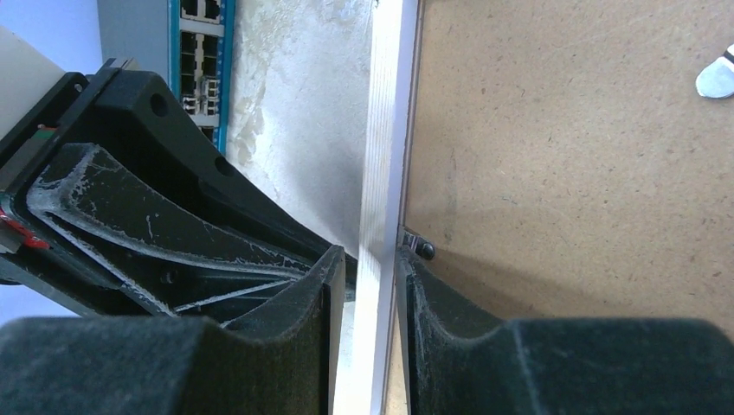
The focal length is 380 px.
1. Looking at this photo, would you say the spot at [126, 278] is nearer to the camera than the spot at [625, 43]? Answer yes or no.
no
2. From where the camera stands, is the spot at [374, 341] or the spot at [420, 60] closer? Tell me briefly.
The spot at [420, 60] is the nearer one.
3. What's the range from the camera to the spot at [148, 133]? (Unit: m) Tell me briefly.
I'd estimate 0.120 metres.
4. Report the depth value at the spot at [67, 293]. (Unit: m) Tell me briefly.
Somewhere near 0.123 metres.
